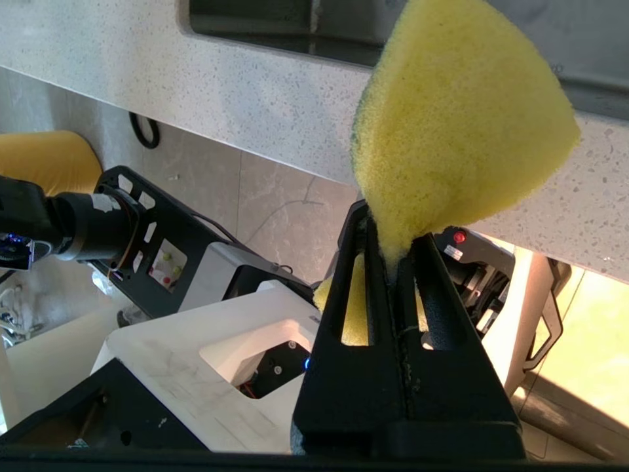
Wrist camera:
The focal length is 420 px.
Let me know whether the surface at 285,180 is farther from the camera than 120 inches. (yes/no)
no
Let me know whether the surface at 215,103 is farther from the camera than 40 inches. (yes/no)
no
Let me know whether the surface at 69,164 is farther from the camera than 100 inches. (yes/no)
no
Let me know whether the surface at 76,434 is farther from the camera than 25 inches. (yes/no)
no
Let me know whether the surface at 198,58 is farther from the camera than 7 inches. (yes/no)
yes
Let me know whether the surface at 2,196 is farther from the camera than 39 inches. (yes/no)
no
